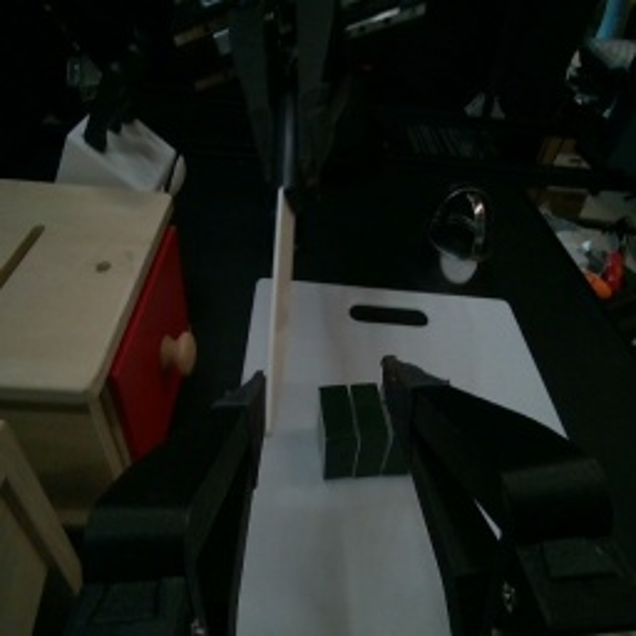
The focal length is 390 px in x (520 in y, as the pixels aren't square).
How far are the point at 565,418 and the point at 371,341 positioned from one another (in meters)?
0.172

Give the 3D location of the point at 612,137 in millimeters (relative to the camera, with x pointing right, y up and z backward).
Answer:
(446, 208, -585)

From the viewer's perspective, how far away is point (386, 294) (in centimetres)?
40.5

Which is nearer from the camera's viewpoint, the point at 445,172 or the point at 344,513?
the point at 344,513

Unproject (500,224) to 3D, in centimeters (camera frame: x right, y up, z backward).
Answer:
(23.9, 9.5, -51.0)

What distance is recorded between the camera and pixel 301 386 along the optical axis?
325mm

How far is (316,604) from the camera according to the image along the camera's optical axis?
228 mm

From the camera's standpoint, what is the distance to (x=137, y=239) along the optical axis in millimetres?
247

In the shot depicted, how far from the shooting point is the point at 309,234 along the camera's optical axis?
1.505ft

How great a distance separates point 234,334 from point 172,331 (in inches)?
3.18

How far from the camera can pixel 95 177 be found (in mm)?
281

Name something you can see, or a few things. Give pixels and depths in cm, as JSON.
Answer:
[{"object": "cutting board", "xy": [438, 349], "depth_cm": 36.3}]

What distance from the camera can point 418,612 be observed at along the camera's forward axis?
0.231 m

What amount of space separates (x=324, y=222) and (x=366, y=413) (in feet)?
0.838

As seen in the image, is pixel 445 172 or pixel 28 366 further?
pixel 445 172

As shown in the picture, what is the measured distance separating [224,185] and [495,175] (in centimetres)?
40.1

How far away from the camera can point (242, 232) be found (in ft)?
1.477

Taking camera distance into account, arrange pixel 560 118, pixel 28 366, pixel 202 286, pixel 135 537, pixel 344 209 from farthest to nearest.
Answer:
pixel 560 118 → pixel 344 209 → pixel 202 286 → pixel 28 366 → pixel 135 537
